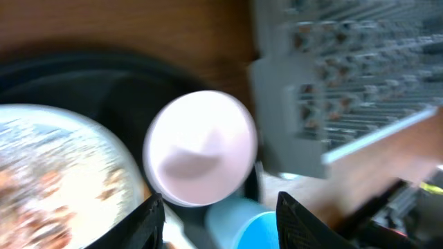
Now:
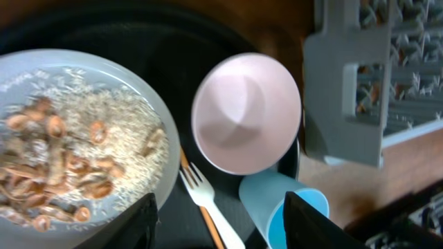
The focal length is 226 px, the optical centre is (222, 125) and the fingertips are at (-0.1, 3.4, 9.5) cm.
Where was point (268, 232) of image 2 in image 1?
out of view
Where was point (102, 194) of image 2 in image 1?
[61, 244]
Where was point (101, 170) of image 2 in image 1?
[56, 221]
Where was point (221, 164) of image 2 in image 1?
[185, 197]
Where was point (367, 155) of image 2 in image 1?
[318, 169]
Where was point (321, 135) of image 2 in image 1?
[276, 154]
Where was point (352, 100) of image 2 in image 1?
[296, 120]
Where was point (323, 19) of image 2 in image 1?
[265, 46]
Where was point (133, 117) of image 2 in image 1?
[90, 160]
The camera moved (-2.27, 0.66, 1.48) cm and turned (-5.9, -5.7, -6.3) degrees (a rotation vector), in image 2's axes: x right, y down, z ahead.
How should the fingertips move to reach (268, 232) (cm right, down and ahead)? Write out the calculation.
In image 1: out of view, so can't triangulate
Depth by eye ≈ 22.2 cm
Right of the camera ≈ 4.6 cm
Down from the camera ≈ 10.7 cm
Offset = (right, down, depth) - fingertips = (4.6, 10.7, 22.2) - (-0.1, 3.4, 9.5) = (4.7, 7.3, 12.7) cm
Between the fingers? no
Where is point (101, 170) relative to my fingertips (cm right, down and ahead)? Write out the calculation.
In image 1: (56, 221)
Lens distortion: small, but the shift is too small to rely on once the turn is undone
Depth by eye ≈ 20.4 cm
Right of the camera ≈ -11.0 cm
Down from the camera ≈ 4.2 cm
Offset = (right, down, depth) - fingertips = (-11.0, 4.2, 20.4) - (-0.1, 3.4, 9.5) = (-10.9, 0.8, 10.9) cm
Between the fingers? no
